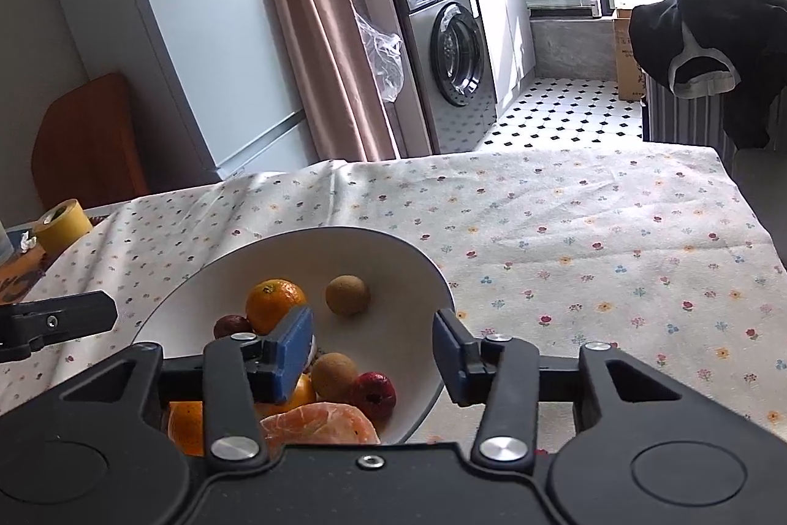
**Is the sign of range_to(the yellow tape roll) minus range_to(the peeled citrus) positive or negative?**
positive

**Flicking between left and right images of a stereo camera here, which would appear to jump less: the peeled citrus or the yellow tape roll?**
the yellow tape roll

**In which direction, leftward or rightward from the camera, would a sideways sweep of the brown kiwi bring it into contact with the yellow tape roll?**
leftward

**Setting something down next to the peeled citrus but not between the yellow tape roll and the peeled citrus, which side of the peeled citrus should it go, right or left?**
right

